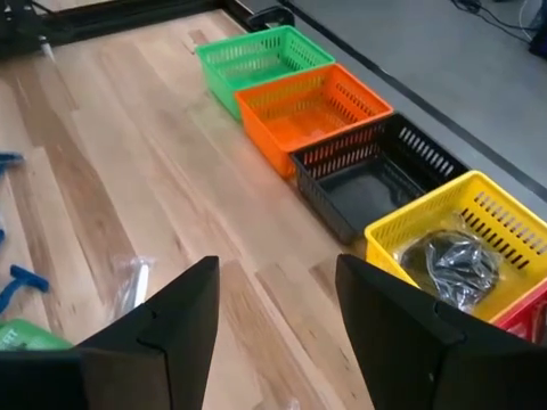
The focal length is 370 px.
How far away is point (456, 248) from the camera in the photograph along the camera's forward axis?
357 millimetres

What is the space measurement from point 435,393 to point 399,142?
410mm

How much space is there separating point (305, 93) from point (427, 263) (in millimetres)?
263

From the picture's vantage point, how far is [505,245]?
0.373m

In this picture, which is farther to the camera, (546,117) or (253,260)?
(546,117)

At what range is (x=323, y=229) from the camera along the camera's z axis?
1.275 feet

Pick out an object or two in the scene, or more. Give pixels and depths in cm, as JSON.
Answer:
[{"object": "yellow bin", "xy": [470, 234], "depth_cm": 38.8}]

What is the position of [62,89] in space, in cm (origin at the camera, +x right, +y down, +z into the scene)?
(-29.7, -16.2, 49.4)

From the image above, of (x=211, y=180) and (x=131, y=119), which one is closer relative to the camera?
(x=211, y=180)

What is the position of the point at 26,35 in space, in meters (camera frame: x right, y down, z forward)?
(-0.369, -0.253, 0.521)

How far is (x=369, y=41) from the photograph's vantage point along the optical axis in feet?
7.936

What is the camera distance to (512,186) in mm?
1707

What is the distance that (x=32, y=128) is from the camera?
441 millimetres

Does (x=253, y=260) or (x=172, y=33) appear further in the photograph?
(x=172, y=33)

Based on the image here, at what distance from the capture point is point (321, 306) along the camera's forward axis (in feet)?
1.103

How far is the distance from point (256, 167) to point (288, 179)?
0.040 metres

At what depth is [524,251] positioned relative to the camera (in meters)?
0.360

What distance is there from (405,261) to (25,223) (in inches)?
14.95
